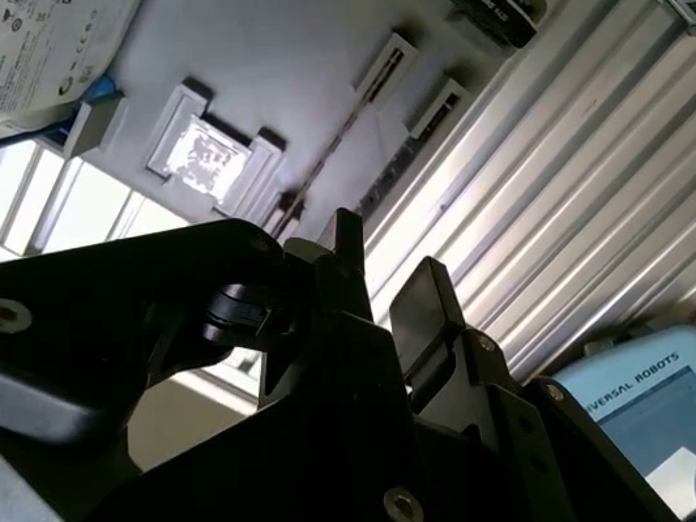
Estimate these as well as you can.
Tell me the distance from the viewpoint to the surface at (606, 98). Measure in centimeters. Round it.
29
I need to know: is the surface at (566, 64) over 60 centimetres from the camera? Return a boolean.
false
Of the surface at (409, 415) and the surface at (114, 148), which sits deeper in the scene?
surface at (114, 148)
Depth reading at the surface at (142, 306) in centimeters? Round it.
8
Is the surface at (610, 108) nearer to the point the photo was taken from than the surface at (48, 59)? Return a boolean.
false
Let me check the distance from the surface at (142, 306) to the surface at (606, 98). Measure in centimeters. Round it.
29
